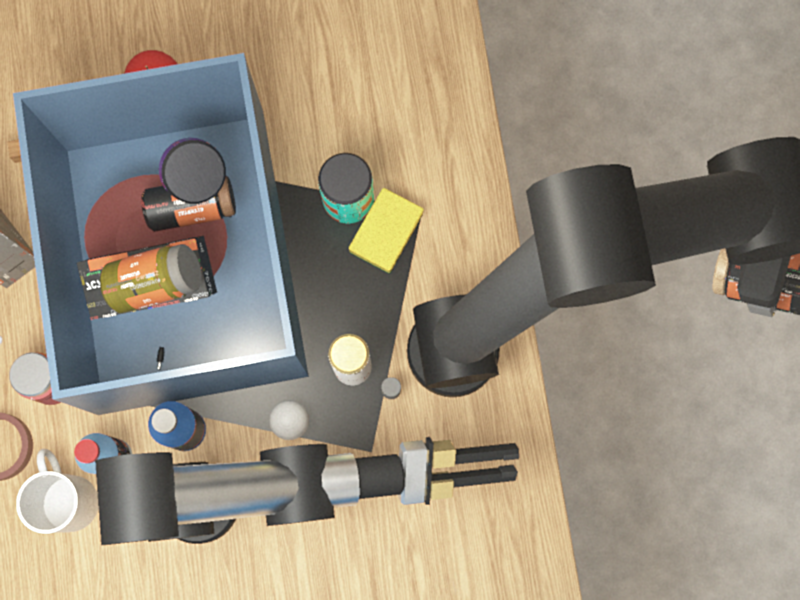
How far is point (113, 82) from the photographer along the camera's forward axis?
1516mm

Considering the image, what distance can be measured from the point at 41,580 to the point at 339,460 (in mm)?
499

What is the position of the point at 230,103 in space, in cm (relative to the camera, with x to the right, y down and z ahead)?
(-23.8, -27.6, 166.0)

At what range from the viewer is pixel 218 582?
161.5cm

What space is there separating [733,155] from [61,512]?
101.5 cm

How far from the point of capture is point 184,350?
167.0 centimetres

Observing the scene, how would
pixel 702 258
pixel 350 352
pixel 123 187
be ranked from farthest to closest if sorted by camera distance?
1. pixel 702 258
2. pixel 123 187
3. pixel 350 352

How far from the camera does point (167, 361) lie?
1.67m

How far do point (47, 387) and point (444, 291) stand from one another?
56.1 centimetres

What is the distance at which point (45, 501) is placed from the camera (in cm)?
163.1

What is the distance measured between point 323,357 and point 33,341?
0.41 m

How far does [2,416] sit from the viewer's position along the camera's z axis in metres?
1.63

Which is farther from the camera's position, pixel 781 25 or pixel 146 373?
pixel 781 25

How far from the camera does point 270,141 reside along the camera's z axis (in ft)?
5.68

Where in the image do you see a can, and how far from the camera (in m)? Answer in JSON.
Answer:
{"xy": [192, 170], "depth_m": 1.547}

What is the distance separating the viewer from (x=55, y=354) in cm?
145.5

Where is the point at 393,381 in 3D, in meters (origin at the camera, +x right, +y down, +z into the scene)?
(-0.009, 0.112, 1.623)

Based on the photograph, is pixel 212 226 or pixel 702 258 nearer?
pixel 212 226

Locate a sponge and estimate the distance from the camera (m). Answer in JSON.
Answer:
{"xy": [386, 230], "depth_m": 1.678}
